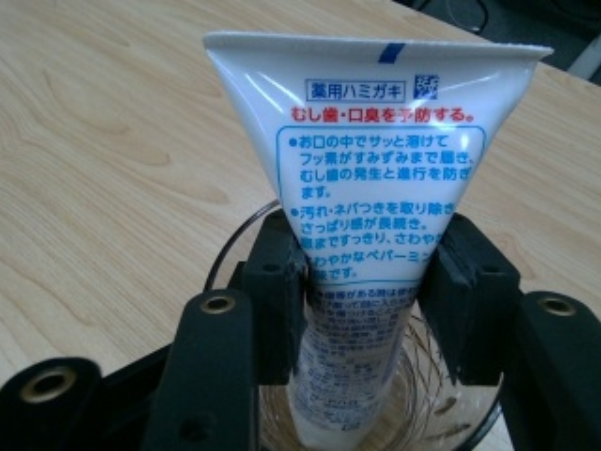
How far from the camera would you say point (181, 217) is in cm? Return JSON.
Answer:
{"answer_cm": 23.8}
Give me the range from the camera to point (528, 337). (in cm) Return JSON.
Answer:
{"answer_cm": 6.4}
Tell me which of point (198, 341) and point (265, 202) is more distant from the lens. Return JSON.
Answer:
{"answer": "point (265, 202)"}
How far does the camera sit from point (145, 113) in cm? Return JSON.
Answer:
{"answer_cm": 28.4}
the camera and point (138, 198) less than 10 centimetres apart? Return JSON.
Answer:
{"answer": false}
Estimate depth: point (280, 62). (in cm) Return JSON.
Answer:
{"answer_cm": 7.4}
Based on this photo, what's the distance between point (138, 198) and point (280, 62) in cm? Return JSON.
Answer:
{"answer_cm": 19.6}
